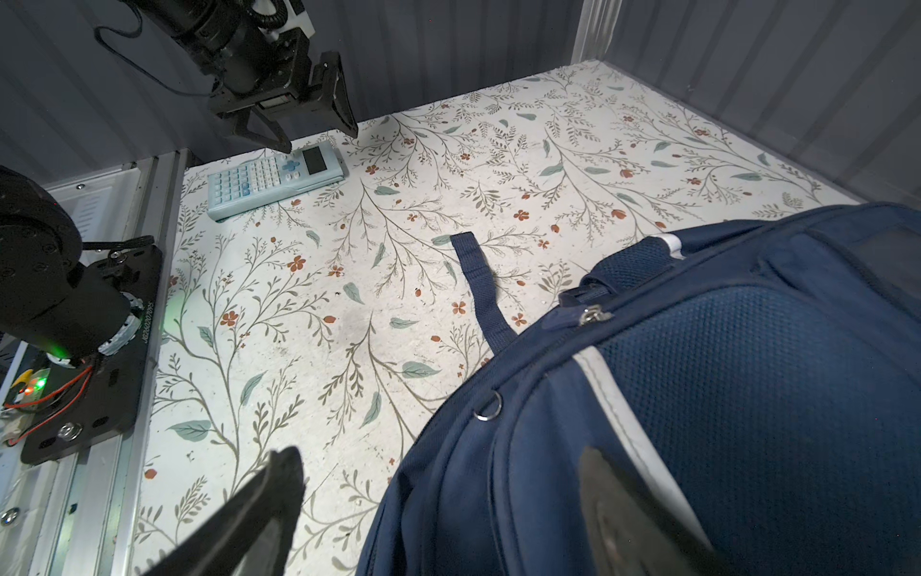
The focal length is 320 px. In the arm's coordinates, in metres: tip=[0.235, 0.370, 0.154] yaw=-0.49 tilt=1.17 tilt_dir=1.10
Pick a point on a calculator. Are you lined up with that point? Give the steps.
Calculator: at (276, 176)
Going straight down, the gripper lands at: (444, 492)
Error right in the picture ≈ -0.208 m
Error up in the picture ≈ 0.332 m
Picture right, in the arm's axes = (cos(yaw), sin(yaw)) = (cos(-0.49), sin(-0.49)) = (0.882, -0.471)
Picture up, in the arm's axes = (-sin(yaw), cos(yaw)) = (0.471, 0.882)
Move = error right × picture right + error up × picture up = -0.208 × (0.882, -0.471) + 0.332 × (0.471, 0.882) = (-0.027, 0.391) m
Goal = tip + move = (0.235, 0.370) + (-0.027, 0.391) = (0.208, 0.761) m
Length of the move = √((-0.027)² + 0.391²) = 0.392 m
Lined up (within 0.02 m)? 0.392 ≥ 0.02, so no
